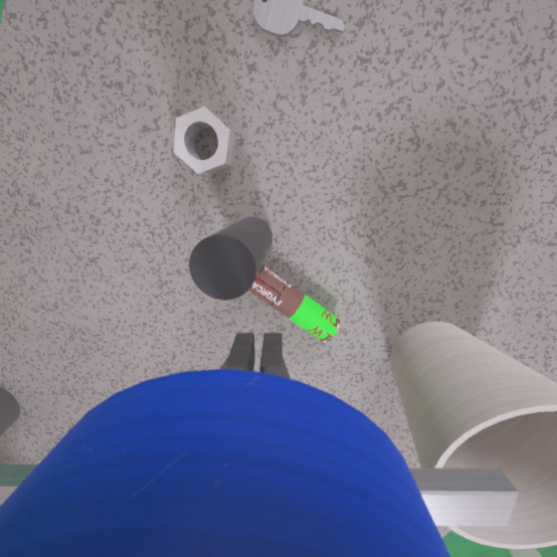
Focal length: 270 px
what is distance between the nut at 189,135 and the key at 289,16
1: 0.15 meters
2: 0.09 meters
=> 2
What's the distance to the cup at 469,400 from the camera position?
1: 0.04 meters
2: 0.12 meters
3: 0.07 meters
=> 2
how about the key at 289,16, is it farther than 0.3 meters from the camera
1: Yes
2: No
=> 2
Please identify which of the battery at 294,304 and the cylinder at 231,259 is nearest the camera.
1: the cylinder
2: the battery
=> 1
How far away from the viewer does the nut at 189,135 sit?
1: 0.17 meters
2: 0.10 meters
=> 1
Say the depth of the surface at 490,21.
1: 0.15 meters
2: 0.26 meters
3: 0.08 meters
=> 1
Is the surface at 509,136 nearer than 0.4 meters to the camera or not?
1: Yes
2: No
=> 1
